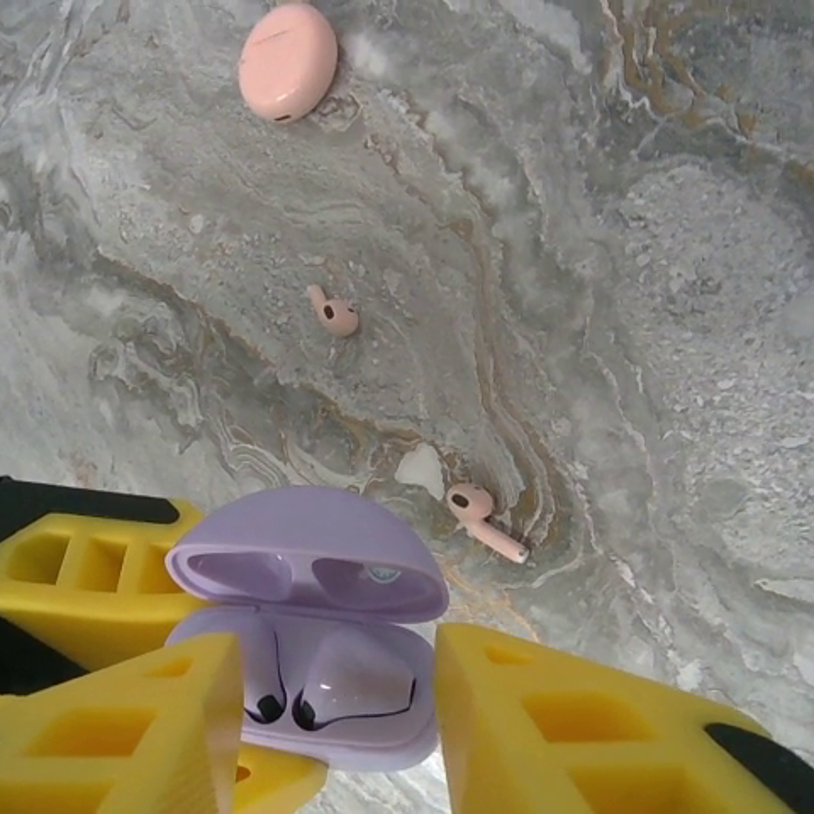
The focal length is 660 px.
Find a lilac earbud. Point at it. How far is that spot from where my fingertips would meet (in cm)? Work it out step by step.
Where the fingertips would meet: pixel (337, 658), depth ≈ 9.3 cm
Lilac earbud: pixel (358, 679), depth ≈ 10.3 cm
Forward = object depth − fingertip depth = 10.3 − 9.3 = 1.0 cm
Right of the fingertips ≈ 0.3 cm
Down from the fingertips ≈ 0.7 cm
Straight-line distance = √(forward² + right² + down²) = √(1.0² + 0.3² + 0.7²) = 1.3 cm
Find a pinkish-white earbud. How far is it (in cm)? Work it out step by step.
Position in the image: (468, 501)
Edges: (456, 486), (521, 564)
Span in the image = √((521 − 456)² + (564 − 486)²) = 102 px
True span ≈ 3.3 cm
Depth = focal length × true span / span in the image = 660 × 3.3 / 102 = 21.4 cm
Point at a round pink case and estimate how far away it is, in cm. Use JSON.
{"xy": [290, 50], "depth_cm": 28.1}
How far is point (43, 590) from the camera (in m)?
0.120
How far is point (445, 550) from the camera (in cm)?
23.8
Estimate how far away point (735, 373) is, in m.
0.188
